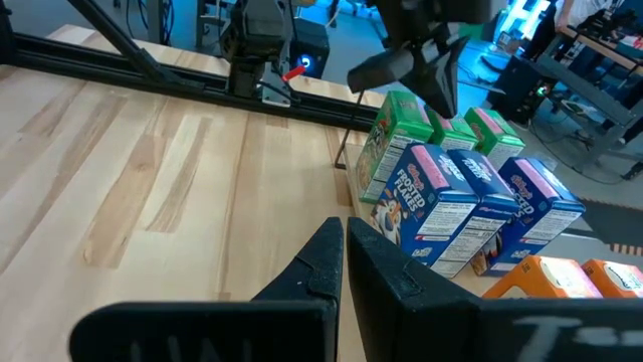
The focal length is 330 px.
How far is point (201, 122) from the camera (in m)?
0.522
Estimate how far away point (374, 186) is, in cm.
39.5
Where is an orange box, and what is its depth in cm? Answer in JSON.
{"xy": [546, 277], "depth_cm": 22.0}
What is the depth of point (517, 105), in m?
3.074
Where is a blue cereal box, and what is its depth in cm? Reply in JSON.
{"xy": [553, 207], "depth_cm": 29.5}
